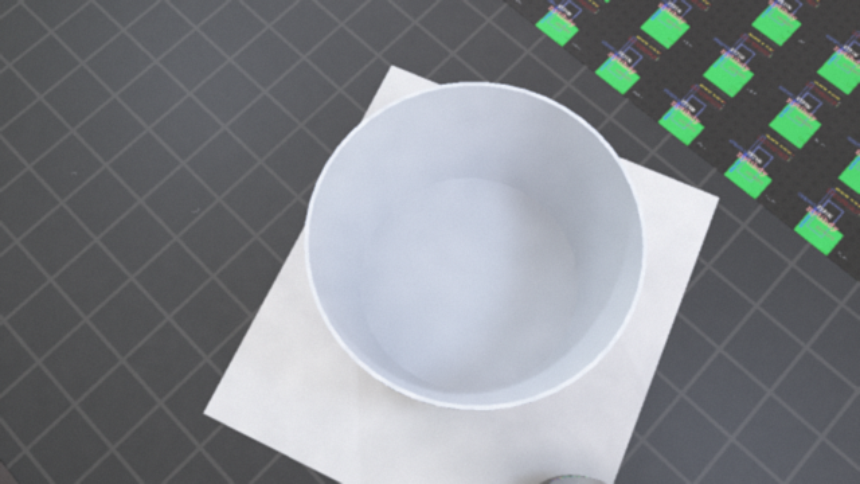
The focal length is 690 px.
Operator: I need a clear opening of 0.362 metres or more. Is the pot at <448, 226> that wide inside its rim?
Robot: no
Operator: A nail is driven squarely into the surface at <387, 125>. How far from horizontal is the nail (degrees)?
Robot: 3 degrees
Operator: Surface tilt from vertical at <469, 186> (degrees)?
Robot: 90 degrees
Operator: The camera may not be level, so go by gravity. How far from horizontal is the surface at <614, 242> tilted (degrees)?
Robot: 83 degrees
